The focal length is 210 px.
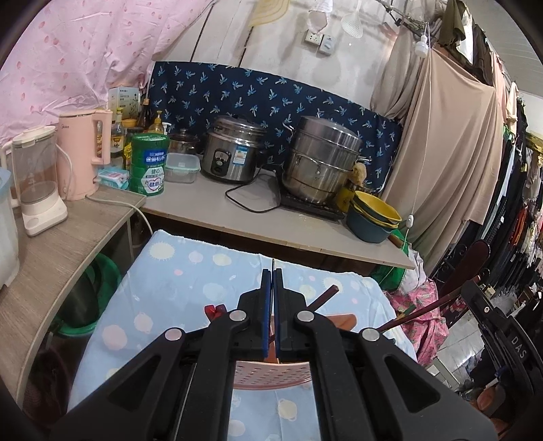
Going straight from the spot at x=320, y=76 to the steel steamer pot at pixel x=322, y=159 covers 63 cm.
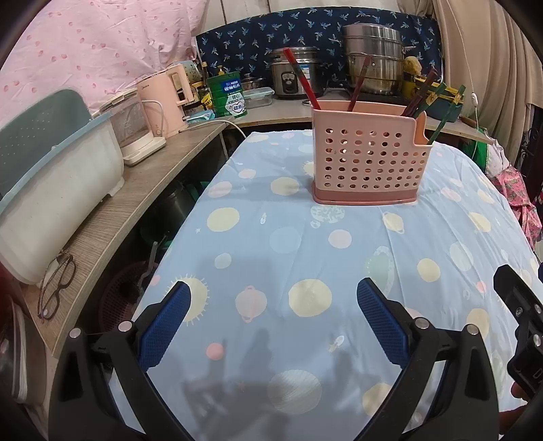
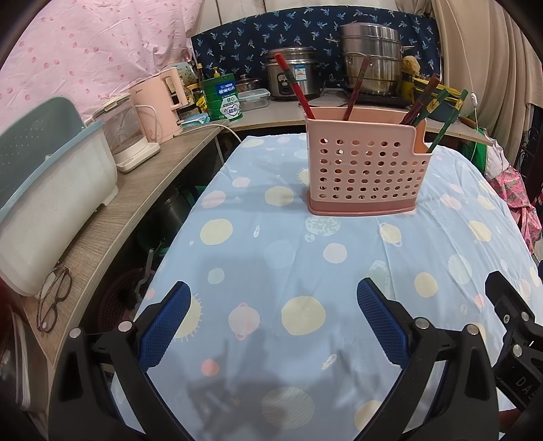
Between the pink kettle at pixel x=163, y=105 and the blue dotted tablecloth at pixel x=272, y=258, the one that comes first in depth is the blue dotted tablecloth.
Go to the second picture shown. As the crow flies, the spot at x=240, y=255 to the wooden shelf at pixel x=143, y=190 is 25 cm.
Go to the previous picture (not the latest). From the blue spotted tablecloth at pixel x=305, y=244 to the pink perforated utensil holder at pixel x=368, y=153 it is 15 cm.
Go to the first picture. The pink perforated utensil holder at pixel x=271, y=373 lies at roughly 20 cm from the camera.
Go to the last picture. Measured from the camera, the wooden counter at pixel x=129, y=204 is 34 cm away.
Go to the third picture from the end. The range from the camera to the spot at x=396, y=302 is 81 cm.
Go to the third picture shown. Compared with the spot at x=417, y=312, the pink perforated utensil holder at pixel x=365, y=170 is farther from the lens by 7 cm.
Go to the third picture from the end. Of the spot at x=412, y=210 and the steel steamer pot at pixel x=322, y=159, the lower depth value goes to the steel steamer pot at pixel x=322, y=159.
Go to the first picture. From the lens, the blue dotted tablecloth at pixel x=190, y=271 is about 42 cm away.
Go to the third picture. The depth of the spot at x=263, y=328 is 20 cm.
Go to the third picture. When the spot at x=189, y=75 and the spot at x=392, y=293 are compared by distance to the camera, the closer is the spot at x=392, y=293.
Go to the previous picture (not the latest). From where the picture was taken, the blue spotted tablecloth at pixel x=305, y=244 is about 26 cm away.
